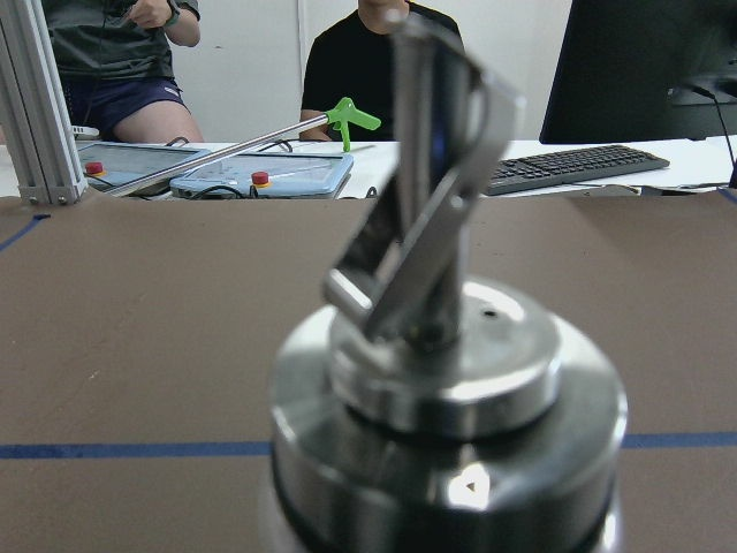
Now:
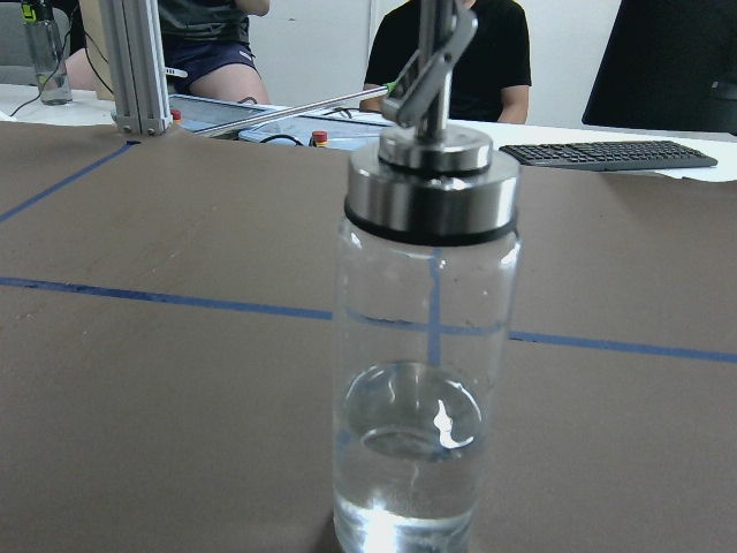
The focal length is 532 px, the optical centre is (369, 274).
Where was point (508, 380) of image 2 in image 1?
hidden
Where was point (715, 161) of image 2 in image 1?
[667, 162]
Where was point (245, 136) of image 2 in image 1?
[178, 184]
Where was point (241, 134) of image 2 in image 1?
[172, 182]
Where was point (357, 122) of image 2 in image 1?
[299, 156]
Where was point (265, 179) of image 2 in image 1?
[202, 248]
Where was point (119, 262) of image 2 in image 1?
[19, 398]
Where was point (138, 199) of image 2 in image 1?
[47, 297]
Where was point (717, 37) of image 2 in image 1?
[669, 44]
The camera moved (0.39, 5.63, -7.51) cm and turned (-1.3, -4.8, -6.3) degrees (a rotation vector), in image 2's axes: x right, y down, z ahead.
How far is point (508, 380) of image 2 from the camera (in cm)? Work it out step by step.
In image 1: hidden, so can't triangulate
Depth by eye ≈ 32.5 cm
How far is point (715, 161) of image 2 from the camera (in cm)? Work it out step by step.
In image 1: (667, 162)
Lens distortion: small
Corrected for the turn = (667, 162) rotated by (1.3, 4.8, 6.3) degrees = (742, 181)
Parallax in x = 742 − 715 = 27 px
Pixels from centre = 742 − 369 = 373 px
Depth = (focal length × move right − pixels from centre × move ahead) / parallax = (532 × 0.39 − 373 × (-7.51)) / 27 = (207.48 − (-2801.23)) / 27 = 3008.71 / 27 = 111.4 cm
